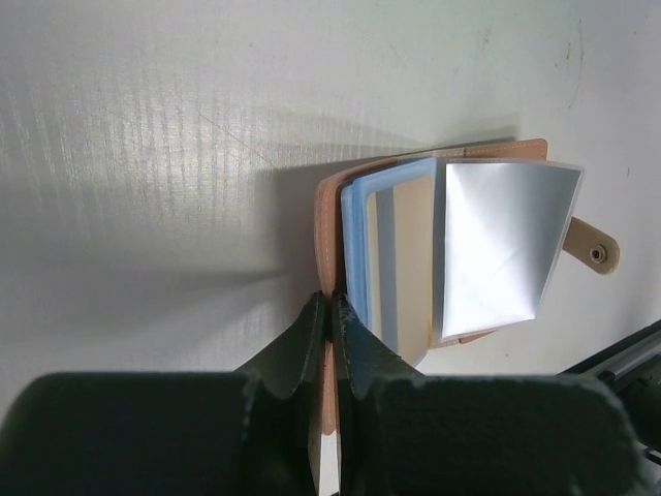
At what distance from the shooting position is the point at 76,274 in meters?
0.12

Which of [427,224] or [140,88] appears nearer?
[140,88]

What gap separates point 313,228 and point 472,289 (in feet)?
0.28

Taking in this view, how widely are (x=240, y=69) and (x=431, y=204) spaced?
0.09 meters

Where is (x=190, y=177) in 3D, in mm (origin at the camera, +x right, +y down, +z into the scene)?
(-44, -25, 131)

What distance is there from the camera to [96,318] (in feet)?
0.41

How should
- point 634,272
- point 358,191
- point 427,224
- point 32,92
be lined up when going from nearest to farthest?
point 32,92, point 358,191, point 427,224, point 634,272

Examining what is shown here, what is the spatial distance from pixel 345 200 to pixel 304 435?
0.10 meters

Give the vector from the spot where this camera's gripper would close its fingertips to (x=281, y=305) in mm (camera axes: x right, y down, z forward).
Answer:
(-16, 3, 14)

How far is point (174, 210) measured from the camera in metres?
0.13

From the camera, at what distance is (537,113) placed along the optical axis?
0.748 ft

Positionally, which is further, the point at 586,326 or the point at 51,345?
the point at 586,326

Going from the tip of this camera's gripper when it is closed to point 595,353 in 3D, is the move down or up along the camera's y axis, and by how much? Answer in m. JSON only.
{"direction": "down", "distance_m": 0.077}

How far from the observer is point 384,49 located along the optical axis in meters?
0.16

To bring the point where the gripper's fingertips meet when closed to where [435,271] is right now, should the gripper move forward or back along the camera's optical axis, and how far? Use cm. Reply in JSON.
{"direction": "forward", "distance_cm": 3.4}

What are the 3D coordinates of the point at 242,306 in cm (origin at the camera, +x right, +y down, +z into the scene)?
(-3.2, 1.9, 15.4)

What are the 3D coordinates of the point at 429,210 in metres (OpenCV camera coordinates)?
(0.044, -0.019, 0.170)

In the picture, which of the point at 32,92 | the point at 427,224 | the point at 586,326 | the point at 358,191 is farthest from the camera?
the point at 586,326

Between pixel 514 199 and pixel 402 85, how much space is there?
7.4 centimetres

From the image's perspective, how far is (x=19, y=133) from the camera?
0.10 m

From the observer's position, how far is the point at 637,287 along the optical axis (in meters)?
0.40

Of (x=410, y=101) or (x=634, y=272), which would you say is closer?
(x=410, y=101)

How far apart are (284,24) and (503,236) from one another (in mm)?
131

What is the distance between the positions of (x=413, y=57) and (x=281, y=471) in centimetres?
16.8

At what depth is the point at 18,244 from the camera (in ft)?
0.36

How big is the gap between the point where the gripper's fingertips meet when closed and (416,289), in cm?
5.0

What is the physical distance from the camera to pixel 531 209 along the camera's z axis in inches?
7.46
